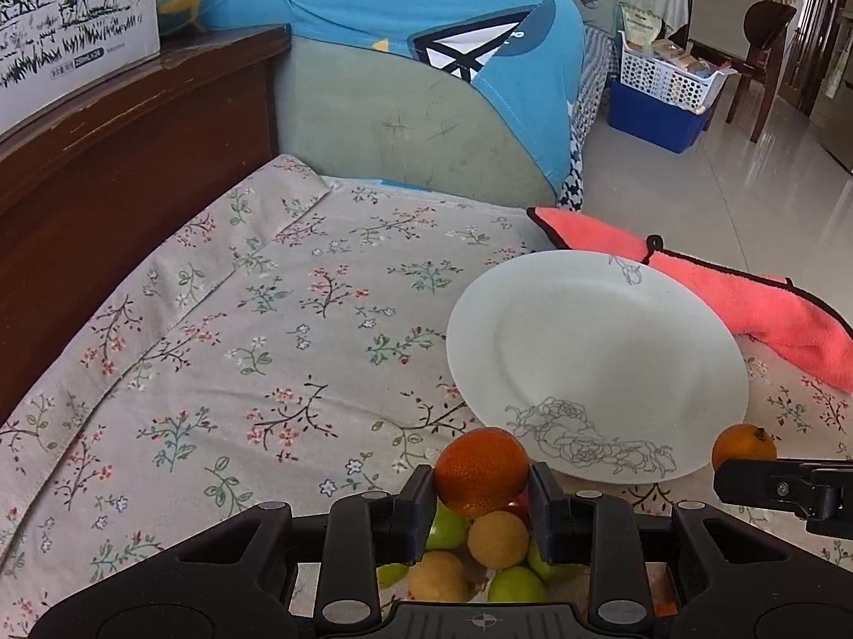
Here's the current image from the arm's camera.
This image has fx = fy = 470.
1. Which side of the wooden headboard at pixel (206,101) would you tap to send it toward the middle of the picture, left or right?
left
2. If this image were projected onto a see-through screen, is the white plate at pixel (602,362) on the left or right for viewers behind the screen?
left
